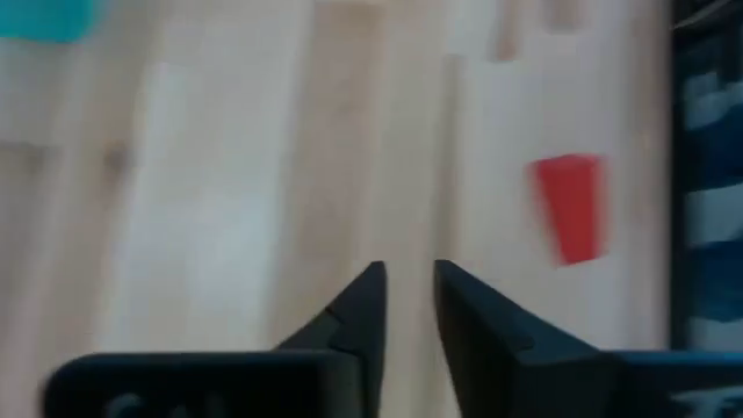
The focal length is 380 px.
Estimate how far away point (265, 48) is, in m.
0.231
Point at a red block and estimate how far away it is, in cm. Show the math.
Position in the image: (569, 173)
Endpoints: (566, 156), (587, 259)
Size in the image = √((587 - 566)² + (259 - 156)²) = 105 px
True size ≈ 6.4 cm
Distance from the camera = focal length · true size / size in the image = 380 · 6.4 / 105 = 23.2 cm
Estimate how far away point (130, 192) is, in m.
0.216
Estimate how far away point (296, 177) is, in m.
0.222
